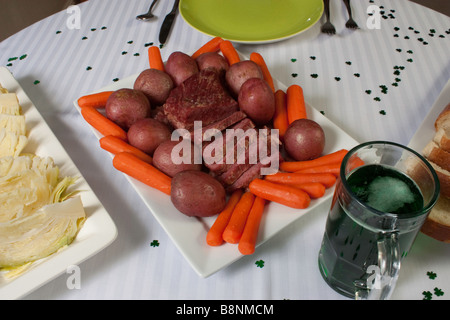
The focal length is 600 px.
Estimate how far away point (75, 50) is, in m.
0.87
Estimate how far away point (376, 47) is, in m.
0.87
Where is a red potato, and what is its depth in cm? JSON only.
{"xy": [197, 194], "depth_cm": 59.9}
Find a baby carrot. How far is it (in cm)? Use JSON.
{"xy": [302, 178], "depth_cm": 63.7}
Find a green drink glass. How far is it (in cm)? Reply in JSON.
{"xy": [375, 217], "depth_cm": 49.2}
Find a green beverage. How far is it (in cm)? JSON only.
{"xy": [363, 227], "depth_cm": 50.8}
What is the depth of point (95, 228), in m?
0.60
